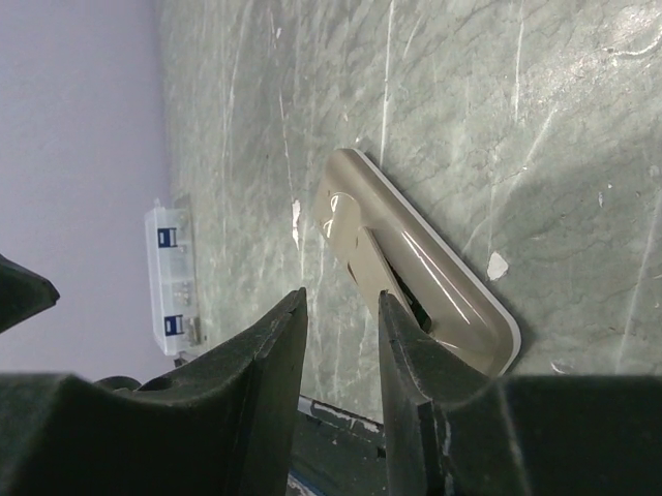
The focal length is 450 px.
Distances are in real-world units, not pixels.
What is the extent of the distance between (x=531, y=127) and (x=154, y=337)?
72.5 cm

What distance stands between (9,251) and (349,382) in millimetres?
638

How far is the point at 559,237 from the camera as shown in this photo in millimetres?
133

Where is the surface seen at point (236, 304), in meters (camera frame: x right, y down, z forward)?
(-0.095, 0.057, 0.460)

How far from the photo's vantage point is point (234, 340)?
10.3 centimetres

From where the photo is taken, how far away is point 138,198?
2.507ft

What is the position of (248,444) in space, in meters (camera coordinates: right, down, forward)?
(-0.013, 0.031, 0.073)

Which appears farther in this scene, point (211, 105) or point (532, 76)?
point (211, 105)

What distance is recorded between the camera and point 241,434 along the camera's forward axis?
68 millimetres

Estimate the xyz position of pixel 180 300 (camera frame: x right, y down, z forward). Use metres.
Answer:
(-0.204, 0.071, 0.624)

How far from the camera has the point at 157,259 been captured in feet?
2.034

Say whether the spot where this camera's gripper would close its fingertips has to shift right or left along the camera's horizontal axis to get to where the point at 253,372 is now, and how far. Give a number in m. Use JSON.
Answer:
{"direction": "left", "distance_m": 0.018}

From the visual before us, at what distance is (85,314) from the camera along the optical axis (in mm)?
708

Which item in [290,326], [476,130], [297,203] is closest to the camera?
[290,326]

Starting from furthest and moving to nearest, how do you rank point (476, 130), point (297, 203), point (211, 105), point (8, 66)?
point (8, 66) > point (211, 105) > point (297, 203) > point (476, 130)

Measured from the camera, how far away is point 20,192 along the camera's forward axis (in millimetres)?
693

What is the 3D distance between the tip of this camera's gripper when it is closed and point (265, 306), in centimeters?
24.0

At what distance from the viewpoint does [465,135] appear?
0.539ft

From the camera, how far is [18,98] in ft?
2.321

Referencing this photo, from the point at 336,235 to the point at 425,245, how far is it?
0.168 feet

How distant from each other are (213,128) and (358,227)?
34.8cm

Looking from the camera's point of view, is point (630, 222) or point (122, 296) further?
point (122, 296)

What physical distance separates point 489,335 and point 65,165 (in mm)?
761

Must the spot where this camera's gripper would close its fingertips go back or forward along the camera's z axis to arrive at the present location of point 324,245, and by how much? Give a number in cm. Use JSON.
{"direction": "forward", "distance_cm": 12.5}

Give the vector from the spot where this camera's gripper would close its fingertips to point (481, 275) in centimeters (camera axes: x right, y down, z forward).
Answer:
(5.2, -0.8, 1.2)

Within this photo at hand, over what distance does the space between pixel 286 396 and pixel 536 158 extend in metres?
0.103

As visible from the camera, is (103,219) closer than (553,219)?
No
